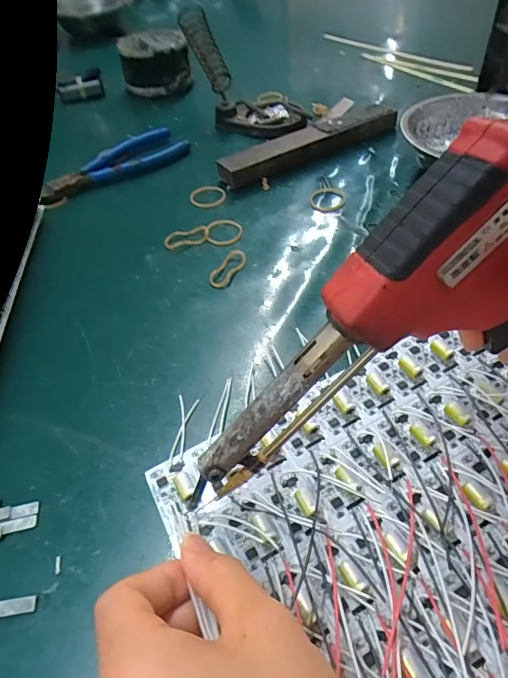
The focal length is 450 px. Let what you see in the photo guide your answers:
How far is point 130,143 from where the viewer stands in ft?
1.52

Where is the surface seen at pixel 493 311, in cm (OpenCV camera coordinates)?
(8.9, -1.0, 16.6)

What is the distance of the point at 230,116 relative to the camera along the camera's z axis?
0.48 metres

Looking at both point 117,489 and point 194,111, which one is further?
point 194,111

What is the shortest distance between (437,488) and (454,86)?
0.50 metres

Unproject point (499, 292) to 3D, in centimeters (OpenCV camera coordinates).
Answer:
(8.9, -1.7, 16.1)

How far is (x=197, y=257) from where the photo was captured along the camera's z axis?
339mm

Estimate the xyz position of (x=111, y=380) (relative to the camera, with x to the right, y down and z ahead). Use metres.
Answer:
(-0.086, 0.025, 0.269)

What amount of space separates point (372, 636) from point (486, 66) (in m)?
0.51

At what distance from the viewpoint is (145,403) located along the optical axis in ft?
0.84

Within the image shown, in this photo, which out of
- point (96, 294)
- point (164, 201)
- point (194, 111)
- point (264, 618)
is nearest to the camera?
point (264, 618)

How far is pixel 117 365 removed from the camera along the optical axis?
0.907 feet

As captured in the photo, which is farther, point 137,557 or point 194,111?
point 194,111

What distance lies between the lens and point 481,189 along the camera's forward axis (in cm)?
13.5

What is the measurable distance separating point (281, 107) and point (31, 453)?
0.43 metres

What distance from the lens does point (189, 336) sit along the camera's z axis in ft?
0.94

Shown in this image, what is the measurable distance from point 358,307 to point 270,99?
460 mm

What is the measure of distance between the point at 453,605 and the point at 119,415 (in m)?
0.18

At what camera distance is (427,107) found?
39.5cm

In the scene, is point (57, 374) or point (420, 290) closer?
point (420, 290)

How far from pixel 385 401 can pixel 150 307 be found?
166mm

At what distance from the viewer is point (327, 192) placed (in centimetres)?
38.2

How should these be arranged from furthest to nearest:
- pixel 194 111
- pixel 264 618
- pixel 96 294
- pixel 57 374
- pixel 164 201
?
pixel 194 111 → pixel 164 201 → pixel 96 294 → pixel 57 374 → pixel 264 618
